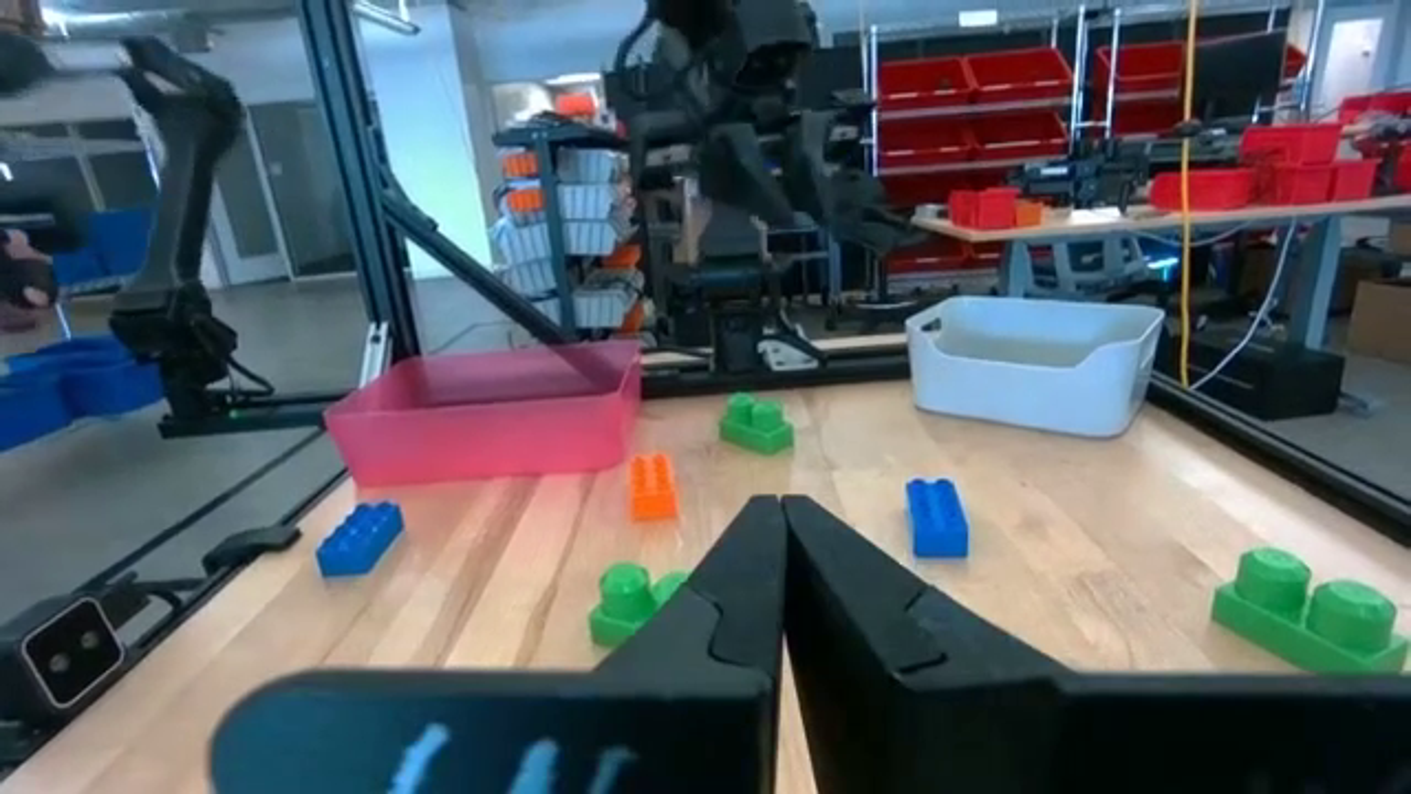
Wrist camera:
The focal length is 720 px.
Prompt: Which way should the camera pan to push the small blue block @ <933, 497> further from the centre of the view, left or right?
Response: left

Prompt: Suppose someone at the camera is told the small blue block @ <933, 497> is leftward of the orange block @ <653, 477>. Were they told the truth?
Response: no

